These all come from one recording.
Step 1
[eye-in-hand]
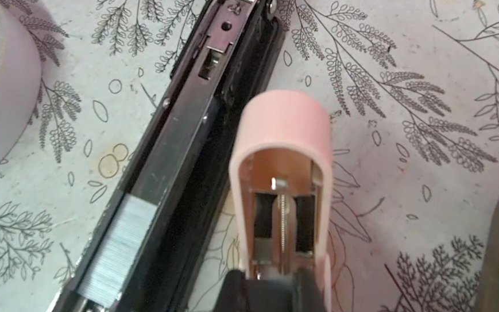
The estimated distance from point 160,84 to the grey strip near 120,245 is 6.8 centimetres.
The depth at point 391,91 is 15.2 centimetres.
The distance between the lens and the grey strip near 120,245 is 12.2 centimetres.
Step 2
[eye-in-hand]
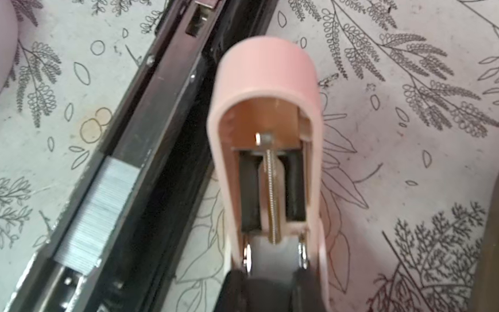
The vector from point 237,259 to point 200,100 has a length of 5.3 centimetres.
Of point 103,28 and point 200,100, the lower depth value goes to point 200,100.
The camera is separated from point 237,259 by 10.3 centimetres.
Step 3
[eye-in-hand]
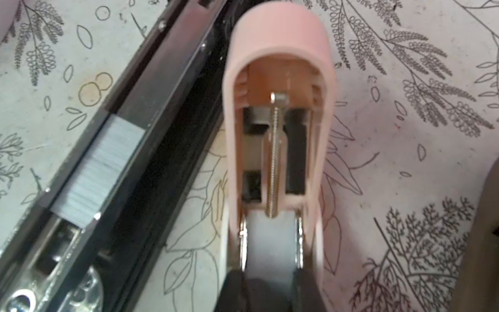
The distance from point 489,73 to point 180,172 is 12.0 centimetres.
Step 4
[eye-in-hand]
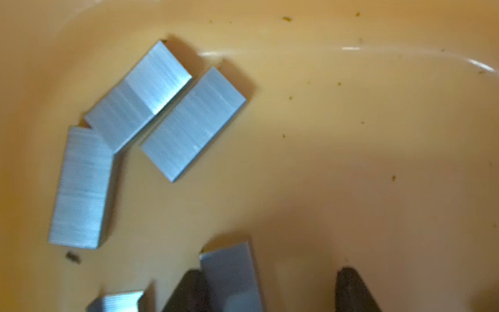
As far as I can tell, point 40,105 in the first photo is 17.0 centimetres from the camera.
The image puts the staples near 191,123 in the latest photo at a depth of 9.8 centimetres.
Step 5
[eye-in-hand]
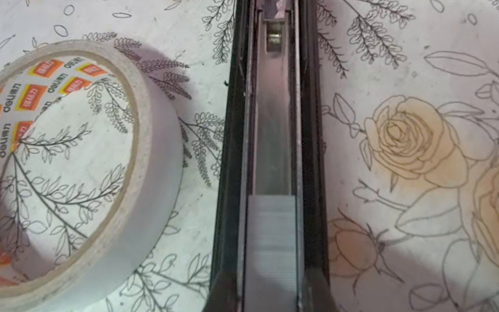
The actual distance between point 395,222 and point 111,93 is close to 12.4 centimetres.
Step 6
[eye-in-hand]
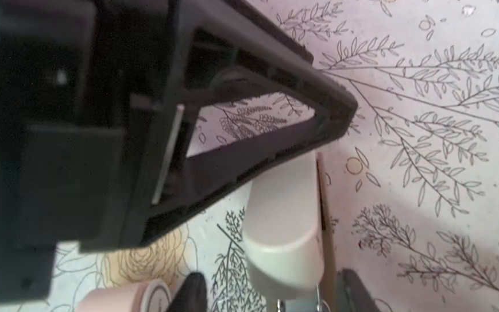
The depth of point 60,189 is 7.5 centimetres.
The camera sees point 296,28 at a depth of 21.1 centimetres.
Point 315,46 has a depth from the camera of 20.3 centimetres.
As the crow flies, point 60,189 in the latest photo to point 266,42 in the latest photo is 5.4 centimetres.
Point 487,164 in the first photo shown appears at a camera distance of 14.1 centimetres.
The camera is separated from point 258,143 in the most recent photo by 12.7 centimetres.
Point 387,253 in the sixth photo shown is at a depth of 16.0 centimetres.
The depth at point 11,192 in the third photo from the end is 9.7 centimetres.
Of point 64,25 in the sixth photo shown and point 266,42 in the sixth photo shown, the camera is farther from point 266,42 in the sixth photo shown.
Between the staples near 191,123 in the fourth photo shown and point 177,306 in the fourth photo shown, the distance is 3.7 centimetres.
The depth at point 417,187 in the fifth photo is 12.5 centimetres.
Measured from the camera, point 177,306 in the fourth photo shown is 8.7 centimetres away.
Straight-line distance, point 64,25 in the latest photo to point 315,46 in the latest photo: 16.3 centimetres.
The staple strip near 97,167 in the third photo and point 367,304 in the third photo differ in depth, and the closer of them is the staple strip near 97,167 in the third photo.
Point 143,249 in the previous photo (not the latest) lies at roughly 14.3 centimetres from the camera.
